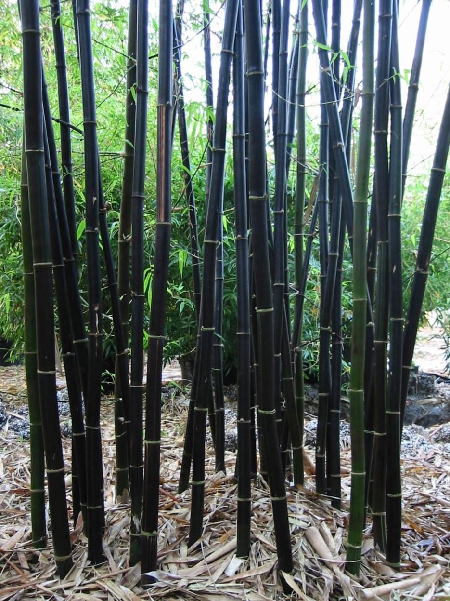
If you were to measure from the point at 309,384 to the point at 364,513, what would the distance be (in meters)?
2.19

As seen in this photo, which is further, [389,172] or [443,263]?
[443,263]

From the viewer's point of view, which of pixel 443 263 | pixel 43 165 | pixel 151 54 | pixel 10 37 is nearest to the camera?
pixel 43 165

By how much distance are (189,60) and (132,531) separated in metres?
1.76

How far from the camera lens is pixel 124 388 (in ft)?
4.12

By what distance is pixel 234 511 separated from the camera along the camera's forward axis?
1.35 m

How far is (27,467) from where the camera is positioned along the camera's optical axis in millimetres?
1880

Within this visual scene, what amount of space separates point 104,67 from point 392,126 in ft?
5.92

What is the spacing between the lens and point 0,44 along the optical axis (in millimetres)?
2914

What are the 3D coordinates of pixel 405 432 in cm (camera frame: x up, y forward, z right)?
(-58, 238, 80)

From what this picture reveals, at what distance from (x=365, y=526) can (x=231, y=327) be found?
5.64 feet

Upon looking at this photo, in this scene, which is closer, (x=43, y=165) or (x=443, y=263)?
(x=43, y=165)

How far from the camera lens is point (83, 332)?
1.18 m

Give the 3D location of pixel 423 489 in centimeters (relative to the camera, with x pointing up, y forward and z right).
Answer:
(-56, 160, 59)

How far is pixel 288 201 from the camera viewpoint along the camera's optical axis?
3.09m

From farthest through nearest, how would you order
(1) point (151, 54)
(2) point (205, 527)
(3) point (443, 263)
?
(3) point (443, 263), (1) point (151, 54), (2) point (205, 527)

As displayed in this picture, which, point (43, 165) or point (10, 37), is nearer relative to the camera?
point (43, 165)

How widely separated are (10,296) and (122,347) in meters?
1.90

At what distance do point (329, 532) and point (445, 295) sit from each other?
93.3 inches

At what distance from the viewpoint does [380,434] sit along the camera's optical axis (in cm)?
111

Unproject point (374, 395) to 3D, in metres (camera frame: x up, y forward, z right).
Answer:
(-0.20, 1.13, 0.31)

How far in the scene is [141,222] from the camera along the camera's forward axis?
1093 millimetres

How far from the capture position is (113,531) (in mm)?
1257
